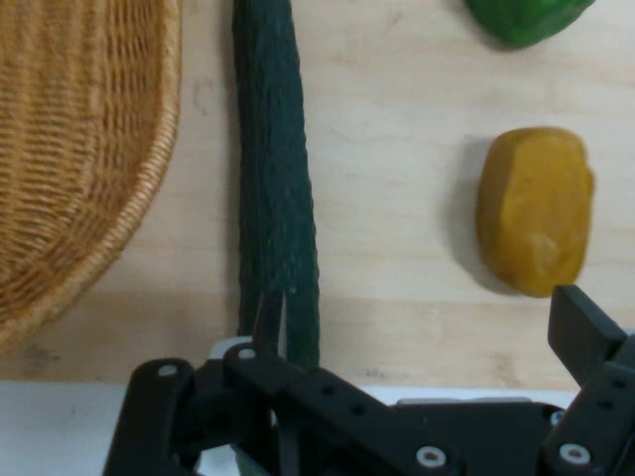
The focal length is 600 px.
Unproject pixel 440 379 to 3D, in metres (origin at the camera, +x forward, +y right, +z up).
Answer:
(0.312, 0.063, -0.074)

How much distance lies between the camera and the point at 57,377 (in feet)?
0.945

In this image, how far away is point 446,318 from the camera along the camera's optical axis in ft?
1.052

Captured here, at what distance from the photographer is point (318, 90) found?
34.8 centimetres

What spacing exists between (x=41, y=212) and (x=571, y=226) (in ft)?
0.867

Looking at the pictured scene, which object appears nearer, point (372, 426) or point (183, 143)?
point (372, 426)

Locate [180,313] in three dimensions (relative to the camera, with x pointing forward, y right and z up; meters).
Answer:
(0.303, -0.069, -0.039)

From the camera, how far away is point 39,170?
12.06 inches

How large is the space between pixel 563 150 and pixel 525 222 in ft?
0.139

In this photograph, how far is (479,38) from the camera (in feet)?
1.231

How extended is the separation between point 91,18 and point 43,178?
0.306ft

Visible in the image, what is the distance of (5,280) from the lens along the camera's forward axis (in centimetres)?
28.6

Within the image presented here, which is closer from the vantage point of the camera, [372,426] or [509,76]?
[372,426]

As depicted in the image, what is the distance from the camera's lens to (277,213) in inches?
11.59

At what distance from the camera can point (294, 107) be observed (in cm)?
31.4

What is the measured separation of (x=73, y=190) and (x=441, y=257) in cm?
19.5

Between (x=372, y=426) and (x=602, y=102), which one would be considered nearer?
(x=372, y=426)

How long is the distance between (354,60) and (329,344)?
0.553ft

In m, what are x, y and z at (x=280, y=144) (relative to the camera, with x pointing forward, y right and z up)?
(0.306, -0.019, 0.048)

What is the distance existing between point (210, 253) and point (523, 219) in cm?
16.2

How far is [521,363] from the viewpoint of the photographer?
0.318 metres
